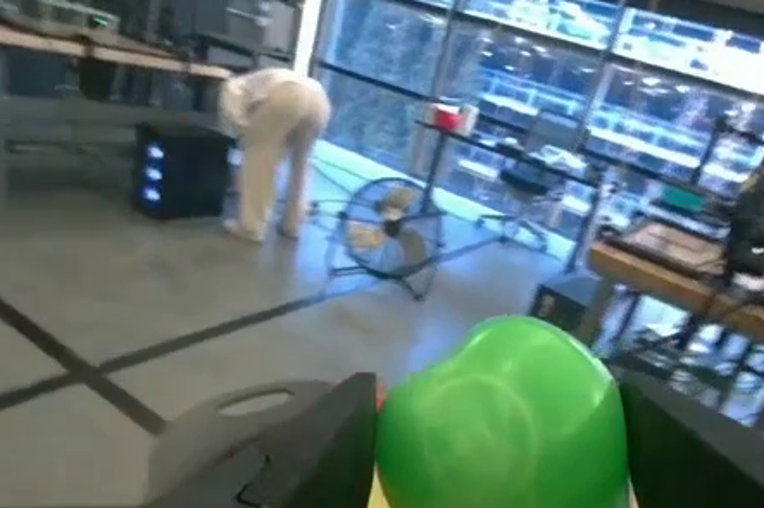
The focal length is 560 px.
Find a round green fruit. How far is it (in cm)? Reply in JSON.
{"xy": [504, 441], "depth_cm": 8.8}
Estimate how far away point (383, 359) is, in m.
2.393
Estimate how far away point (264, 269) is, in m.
2.881
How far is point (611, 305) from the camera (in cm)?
169.9
